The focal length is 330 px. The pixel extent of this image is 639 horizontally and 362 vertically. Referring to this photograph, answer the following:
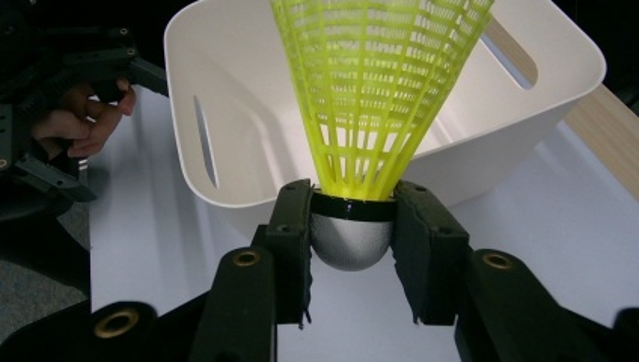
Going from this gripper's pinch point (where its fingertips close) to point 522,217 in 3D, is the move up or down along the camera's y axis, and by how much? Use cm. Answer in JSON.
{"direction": "down", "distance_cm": 2.5}

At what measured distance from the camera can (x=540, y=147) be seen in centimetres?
33.3

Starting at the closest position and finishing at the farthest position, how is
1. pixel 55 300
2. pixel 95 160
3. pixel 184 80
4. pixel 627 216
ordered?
pixel 184 80 < pixel 627 216 < pixel 95 160 < pixel 55 300

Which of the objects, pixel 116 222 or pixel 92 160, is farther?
pixel 92 160

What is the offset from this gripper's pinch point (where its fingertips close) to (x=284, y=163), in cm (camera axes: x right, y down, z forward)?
(-4.5, -2.8, 23.2)

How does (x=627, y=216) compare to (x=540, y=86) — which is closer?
(x=540, y=86)

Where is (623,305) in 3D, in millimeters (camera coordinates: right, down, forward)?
(246, 100, 263)

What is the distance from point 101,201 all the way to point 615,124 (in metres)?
0.572

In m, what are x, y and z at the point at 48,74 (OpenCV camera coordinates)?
(-0.190, -0.076, 0.229)

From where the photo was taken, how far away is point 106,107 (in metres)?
0.296

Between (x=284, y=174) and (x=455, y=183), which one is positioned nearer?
(x=455, y=183)

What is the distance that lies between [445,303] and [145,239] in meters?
0.316

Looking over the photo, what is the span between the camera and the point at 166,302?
0.290 metres

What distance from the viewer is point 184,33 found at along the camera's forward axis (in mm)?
249

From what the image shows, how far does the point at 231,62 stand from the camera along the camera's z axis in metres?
0.297

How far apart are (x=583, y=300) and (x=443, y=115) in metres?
0.208

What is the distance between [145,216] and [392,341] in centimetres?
26.2

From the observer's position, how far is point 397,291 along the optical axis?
280mm

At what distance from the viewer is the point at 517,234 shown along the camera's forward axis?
0.295m

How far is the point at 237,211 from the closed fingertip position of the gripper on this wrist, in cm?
7.8

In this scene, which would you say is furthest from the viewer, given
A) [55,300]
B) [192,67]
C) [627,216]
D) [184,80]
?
[55,300]

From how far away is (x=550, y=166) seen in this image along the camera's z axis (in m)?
0.323

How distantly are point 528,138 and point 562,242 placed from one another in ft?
0.455

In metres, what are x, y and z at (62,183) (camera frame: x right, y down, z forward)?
(-0.156, 0.001, 0.198)

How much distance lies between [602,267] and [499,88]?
176 millimetres

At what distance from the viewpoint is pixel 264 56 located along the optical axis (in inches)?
12.13

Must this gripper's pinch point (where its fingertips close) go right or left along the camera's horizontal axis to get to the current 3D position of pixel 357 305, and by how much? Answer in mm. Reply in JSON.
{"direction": "right", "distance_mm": 25}
